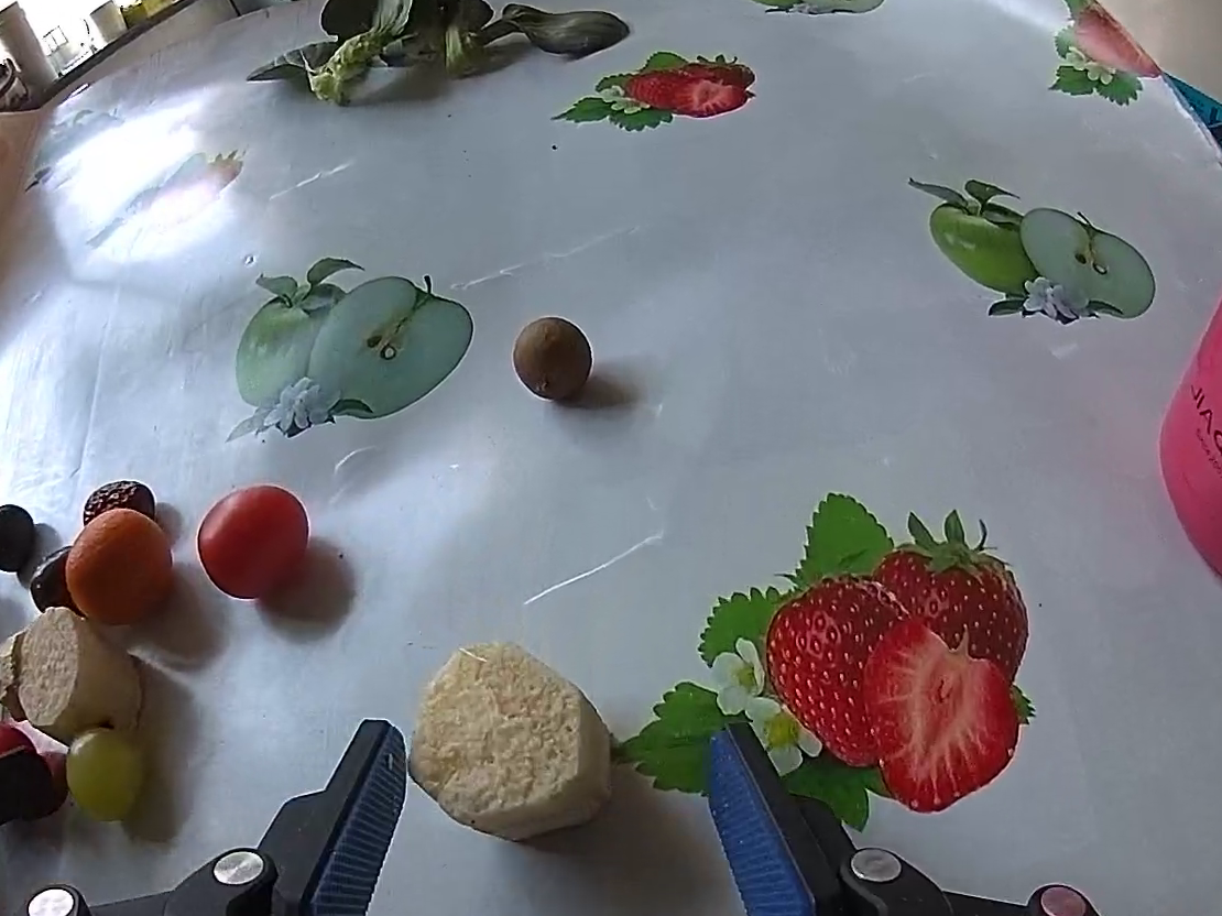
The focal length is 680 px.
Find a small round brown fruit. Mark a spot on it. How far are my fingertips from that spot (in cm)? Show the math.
Where the fingertips would meet: at (556, 746), depth ~ 12.9 cm
Small round brown fruit: at (549, 357), depth ~ 17.6 cm
Ahead = object depth - fingertip depth = 17.6 - 12.9 = 4.7 cm
Right of the fingertips ~ -0.1 cm
Down from the fingertips ~ -9.1 cm
Straight-line distance = sqrt(ahead**2 + right**2 + down**2) = sqrt(4.7**2 + (-0.1)**2 + (-9.1)**2) = 10.2 cm
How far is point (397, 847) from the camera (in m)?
0.136
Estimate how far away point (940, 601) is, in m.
0.132
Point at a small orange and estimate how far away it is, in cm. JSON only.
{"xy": [122, 565], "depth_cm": 17.1}
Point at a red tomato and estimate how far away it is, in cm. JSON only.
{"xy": [257, 531], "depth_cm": 16.7}
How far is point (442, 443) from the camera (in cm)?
19.2
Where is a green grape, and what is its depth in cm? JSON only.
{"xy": [104, 769], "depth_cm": 14.5}
